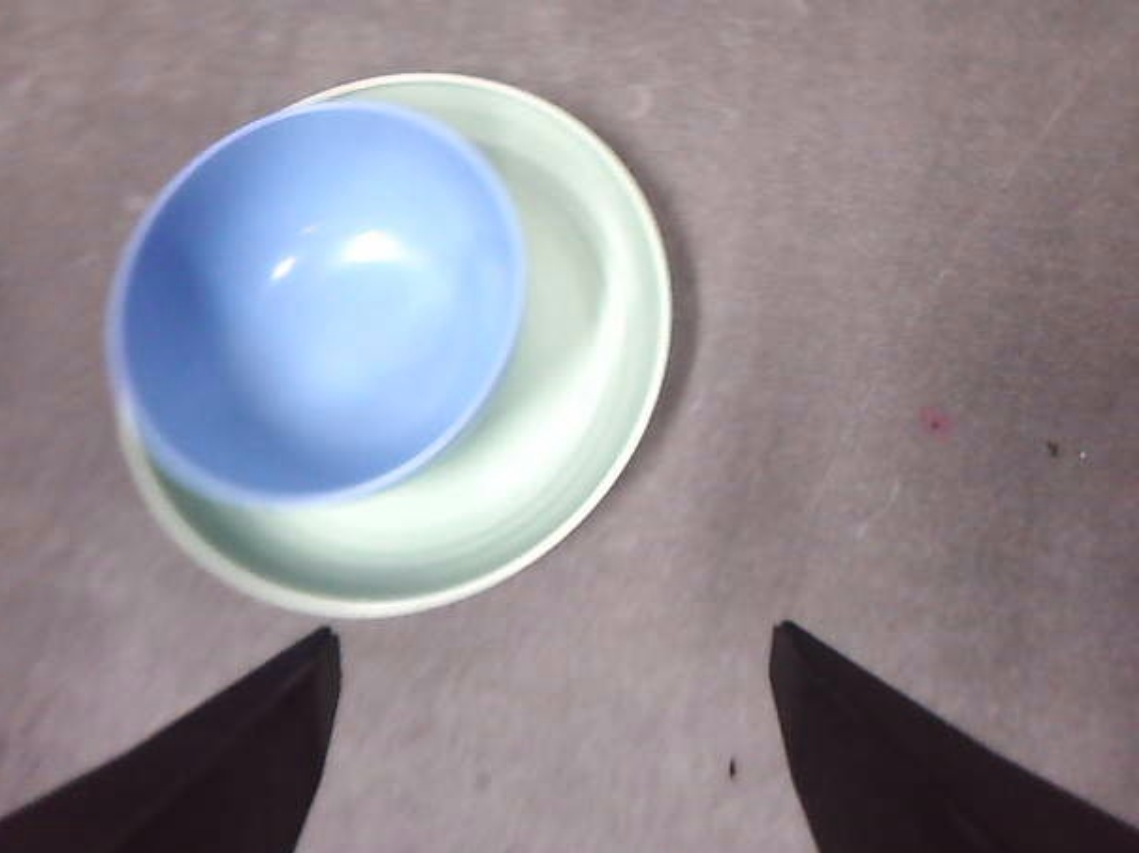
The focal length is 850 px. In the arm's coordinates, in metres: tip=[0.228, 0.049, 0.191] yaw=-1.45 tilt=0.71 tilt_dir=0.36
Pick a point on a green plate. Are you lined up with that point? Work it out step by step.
Green plate: pixel (413, 547)
Spot straight below the gripper: (651, 696)
Offset right in the picture: about -0.082 m
Offset up in the picture: about 0.050 m
Picture right, in the arm's axes = (cos(yaw), sin(yaw)) = (cos(-1.45), sin(-1.45)) = (0.121, -0.993)
Picture up, in the arm's axes = (-sin(yaw), cos(yaw)) = (0.993, 0.121)
Move = offset right * picture right + offset up * picture up = -0.082 * (0.121, -0.993) + 0.050 * (0.993, 0.121) = (0.040, 0.087) m
New position = tip + move = (0.228, 0.049) + (0.040, 0.087) = (0.268, 0.136) m
Distance to move = sqrt(0.040^2 + 0.087^2) = 0.096 m
Lined up (within 0.02 m)? 0.096 >= 0.02, so no
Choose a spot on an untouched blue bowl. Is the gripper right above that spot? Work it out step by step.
Untouched blue bowl: pixel (317, 300)
Spot straight below the gripper: (651, 696)
Offset right in the picture: about -0.127 m
Offset up in the picture: about 0.149 m
Picture right, in the arm's axes = (cos(yaw), sin(yaw)) = (cos(-1.45), sin(-1.45)) = (0.121, -0.993)
Picture up, in the arm's axes = (-sin(yaw), cos(yaw)) = (0.993, 0.121)
Move = offset right * picture right + offset up * picture up = -0.127 * (0.121, -0.993) + 0.149 * (0.993, 0.121) = (0.133, 0.144) m
New position = tip + move = (0.228, 0.049) + (0.133, 0.144) = (0.361, 0.193) m
Distance to move = sqrt(0.133^2 + 0.144^2) = 0.196 m
Lined up (within 0.02 m)? 0.196 >= 0.02, so no
